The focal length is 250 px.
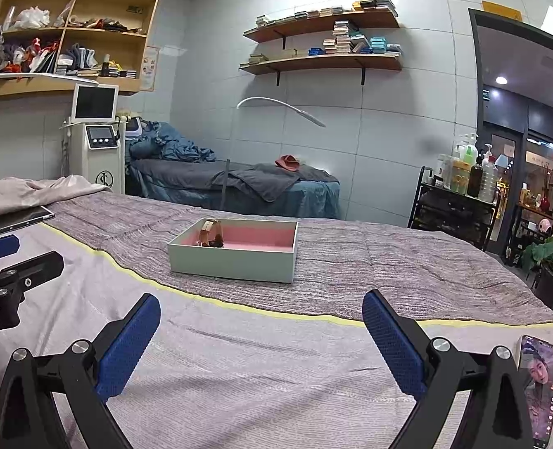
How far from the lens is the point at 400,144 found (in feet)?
4.311

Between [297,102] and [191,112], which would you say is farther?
[191,112]

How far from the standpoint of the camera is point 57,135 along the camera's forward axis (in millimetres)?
1290

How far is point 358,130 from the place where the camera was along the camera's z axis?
4.796ft

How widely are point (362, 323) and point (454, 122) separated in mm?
1389

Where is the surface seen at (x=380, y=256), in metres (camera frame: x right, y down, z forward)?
(0.194, 0.059, 0.443)

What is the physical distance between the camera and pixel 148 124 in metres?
1.920

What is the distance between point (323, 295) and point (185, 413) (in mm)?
239

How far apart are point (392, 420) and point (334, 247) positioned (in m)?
0.372

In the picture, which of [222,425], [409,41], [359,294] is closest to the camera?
[222,425]

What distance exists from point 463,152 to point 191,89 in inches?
103.52

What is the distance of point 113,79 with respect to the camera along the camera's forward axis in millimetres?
1352

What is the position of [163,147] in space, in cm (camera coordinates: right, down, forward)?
(-95.9, -66.2, 193.8)

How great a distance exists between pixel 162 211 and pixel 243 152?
5.040 ft

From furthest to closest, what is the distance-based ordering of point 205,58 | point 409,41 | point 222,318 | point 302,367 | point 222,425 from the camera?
1. point 205,58
2. point 409,41
3. point 222,318
4. point 302,367
5. point 222,425

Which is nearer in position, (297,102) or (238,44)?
(297,102)

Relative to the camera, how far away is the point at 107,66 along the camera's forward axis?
1280 mm

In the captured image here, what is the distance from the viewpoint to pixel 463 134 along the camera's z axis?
3.476ft

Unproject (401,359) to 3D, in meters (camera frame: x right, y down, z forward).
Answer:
(0.045, 0.047, 0.072)

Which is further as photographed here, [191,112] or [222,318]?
[191,112]

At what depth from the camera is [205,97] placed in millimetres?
2296

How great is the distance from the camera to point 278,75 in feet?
5.678

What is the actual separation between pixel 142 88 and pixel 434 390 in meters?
3.244
